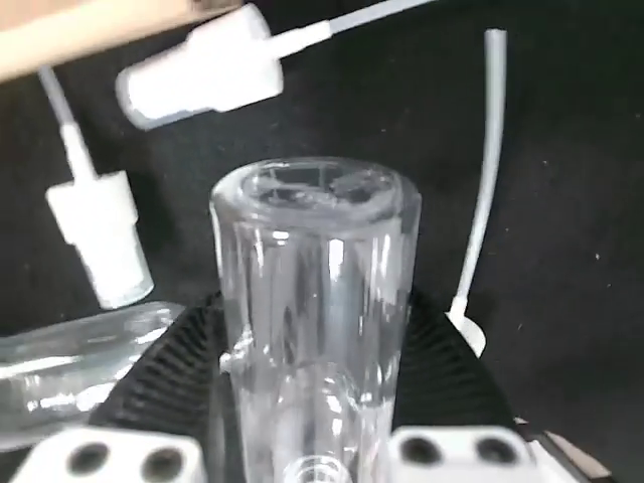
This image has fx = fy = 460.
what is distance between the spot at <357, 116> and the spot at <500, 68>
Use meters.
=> About 0.043 meters apart.
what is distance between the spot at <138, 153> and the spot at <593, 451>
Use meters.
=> About 0.239 meters apart.
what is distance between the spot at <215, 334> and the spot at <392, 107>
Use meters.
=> About 0.086 meters apart.
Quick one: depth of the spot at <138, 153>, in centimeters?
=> Depth: 15.3 centimeters.
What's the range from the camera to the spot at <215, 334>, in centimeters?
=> 10.8 centimeters, roughly.
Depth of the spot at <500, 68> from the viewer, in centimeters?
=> 13.4 centimeters or so.
